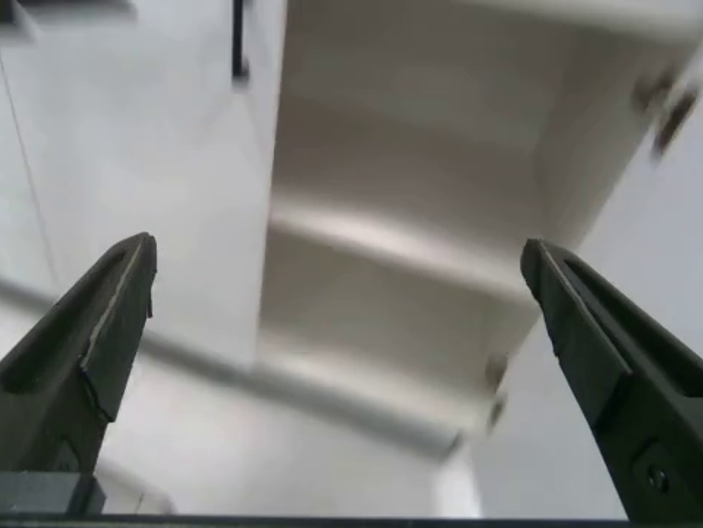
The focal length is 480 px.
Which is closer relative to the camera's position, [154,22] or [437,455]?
[154,22]

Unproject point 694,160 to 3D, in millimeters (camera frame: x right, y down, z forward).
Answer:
(269, -82, 400)

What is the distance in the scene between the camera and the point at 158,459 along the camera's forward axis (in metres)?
0.757

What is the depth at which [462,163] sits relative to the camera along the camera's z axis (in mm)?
884

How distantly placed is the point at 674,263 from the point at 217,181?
50.3cm

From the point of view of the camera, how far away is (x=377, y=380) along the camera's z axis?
2.683 feet

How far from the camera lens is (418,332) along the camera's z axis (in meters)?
0.916

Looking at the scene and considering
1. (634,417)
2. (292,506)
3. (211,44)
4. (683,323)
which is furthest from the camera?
(292,506)

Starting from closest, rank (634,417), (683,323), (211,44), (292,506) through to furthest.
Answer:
(634,417) → (683,323) → (211,44) → (292,506)

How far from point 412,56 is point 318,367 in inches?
23.07

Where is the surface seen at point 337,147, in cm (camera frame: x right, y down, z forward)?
(-2.7, -20.5, 83.6)

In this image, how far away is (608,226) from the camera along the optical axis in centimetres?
50.2

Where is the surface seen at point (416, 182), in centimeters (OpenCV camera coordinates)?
(10.5, -13.5, 80.2)

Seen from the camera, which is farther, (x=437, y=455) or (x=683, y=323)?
(x=437, y=455)

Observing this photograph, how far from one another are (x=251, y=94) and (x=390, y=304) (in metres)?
0.531

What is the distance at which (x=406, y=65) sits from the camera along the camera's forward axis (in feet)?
2.939

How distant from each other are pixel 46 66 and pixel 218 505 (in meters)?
0.671

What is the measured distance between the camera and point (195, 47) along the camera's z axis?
52.6 centimetres

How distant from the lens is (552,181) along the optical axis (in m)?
0.733

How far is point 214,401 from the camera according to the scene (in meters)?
0.860

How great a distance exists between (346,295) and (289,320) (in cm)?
13.5

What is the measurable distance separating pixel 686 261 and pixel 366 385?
522 mm
